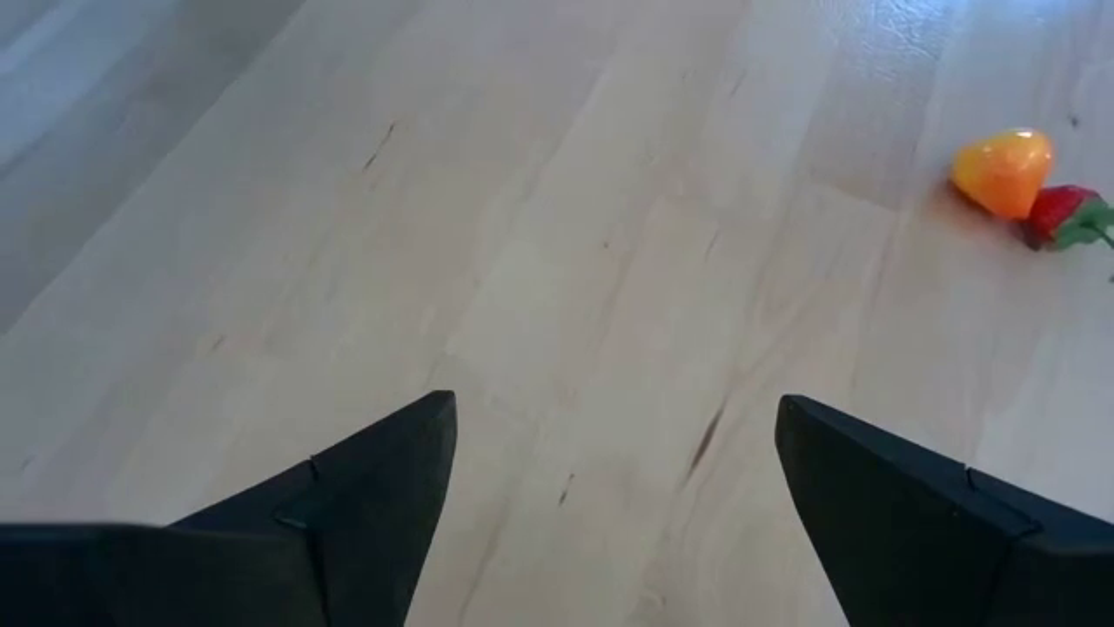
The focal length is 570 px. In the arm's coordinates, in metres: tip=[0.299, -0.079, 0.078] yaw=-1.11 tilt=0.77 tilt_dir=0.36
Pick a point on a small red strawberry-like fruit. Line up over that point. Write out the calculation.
Small red strawberry-like fruit: at (1069, 220)
Spot straight below the gripper: (568, 479)
Error right in the image: about 0.197 m
Error up in the image: about 0.098 m
Image right, in the arm's axes = (cos(yaw), sin(yaw)) = (cos(-1.11), sin(-1.11)) = (0.445, -0.896)
Image up, in the arm's axes = (-sin(yaw), cos(yaw)) = (0.896, 0.445)
Move = error right * image right + error up * image up = 0.197 * (0.445, -0.896) + 0.098 * (0.896, 0.445) = (0.175, -0.133) m
New position = tip + move = (0.299, -0.079) + (0.175, -0.133) = (0.474, -0.212) m
Length of the move = sqrt(0.175^2 + (-0.133)^2) = 0.220 m
Lined up before moving (within 0.02 m)? 0.220 >= 0.02, so no
